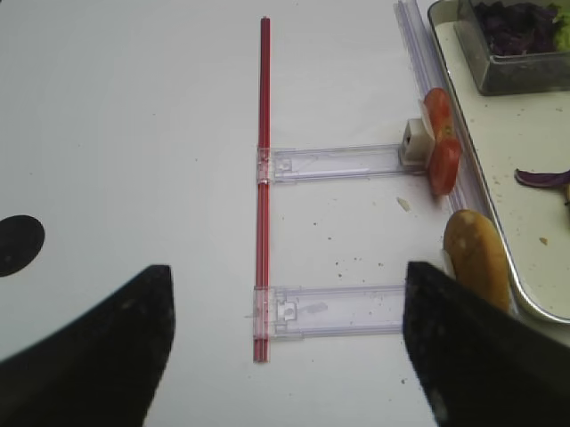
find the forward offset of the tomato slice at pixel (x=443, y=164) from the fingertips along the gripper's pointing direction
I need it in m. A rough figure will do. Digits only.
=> 0.22
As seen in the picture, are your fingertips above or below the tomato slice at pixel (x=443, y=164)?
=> below
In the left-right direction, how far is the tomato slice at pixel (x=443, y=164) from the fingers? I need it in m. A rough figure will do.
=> right 0.12
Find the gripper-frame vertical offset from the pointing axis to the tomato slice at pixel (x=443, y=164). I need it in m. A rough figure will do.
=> down 0.03
